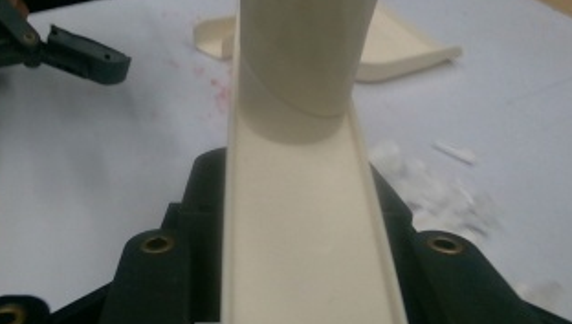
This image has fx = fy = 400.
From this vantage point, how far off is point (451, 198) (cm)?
23.2 cm

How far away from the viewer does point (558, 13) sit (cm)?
39.7 cm

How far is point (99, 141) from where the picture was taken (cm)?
24.6 cm

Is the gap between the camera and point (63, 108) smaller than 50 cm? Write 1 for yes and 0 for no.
1

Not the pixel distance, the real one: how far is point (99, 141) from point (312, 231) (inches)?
8.3 in

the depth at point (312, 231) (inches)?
3.0 in

